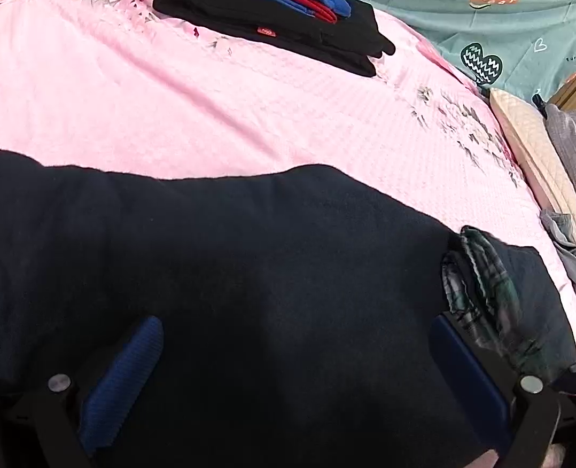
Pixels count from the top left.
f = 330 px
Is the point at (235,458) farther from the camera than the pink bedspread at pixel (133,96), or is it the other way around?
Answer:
pink bedspread at pixel (133,96)
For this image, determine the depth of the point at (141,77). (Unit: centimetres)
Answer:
20.4
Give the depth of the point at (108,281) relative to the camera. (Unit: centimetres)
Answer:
11.0
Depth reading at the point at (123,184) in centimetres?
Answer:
13.3
